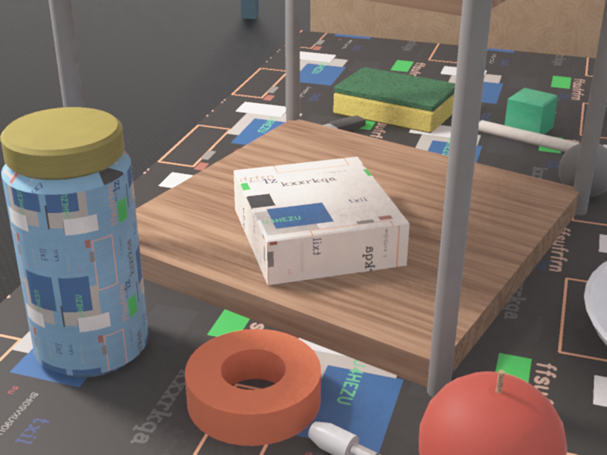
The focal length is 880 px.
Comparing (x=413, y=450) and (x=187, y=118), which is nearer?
(x=413, y=450)

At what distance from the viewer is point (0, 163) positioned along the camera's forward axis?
2.13 meters

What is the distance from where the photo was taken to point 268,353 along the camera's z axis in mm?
443

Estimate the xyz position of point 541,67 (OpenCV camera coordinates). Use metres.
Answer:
(0.240, -0.161, 0.886)

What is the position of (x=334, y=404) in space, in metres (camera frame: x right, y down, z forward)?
(0.016, 0.088, 0.436)

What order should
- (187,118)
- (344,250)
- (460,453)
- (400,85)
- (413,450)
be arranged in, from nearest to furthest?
(460,453)
(413,450)
(344,250)
(400,85)
(187,118)

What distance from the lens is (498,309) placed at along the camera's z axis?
1.652ft

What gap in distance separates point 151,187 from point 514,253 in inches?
10.64

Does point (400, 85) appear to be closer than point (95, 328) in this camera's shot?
No

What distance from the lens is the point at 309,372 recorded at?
0.43 metres

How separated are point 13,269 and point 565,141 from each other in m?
1.27

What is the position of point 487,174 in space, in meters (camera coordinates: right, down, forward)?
(0.132, -0.038, 0.628)

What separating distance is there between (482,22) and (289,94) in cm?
36.7

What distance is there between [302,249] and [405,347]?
8.4 centimetres

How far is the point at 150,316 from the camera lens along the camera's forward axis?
502 mm

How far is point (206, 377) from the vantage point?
0.42m

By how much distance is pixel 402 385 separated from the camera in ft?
1.47

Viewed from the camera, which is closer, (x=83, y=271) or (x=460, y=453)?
(x=460, y=453)

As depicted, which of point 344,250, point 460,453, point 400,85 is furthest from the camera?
point 400,85

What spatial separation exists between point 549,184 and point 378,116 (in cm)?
18.7

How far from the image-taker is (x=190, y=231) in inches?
21.77

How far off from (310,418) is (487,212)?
0.22 m

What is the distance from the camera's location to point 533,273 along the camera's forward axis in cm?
54.4
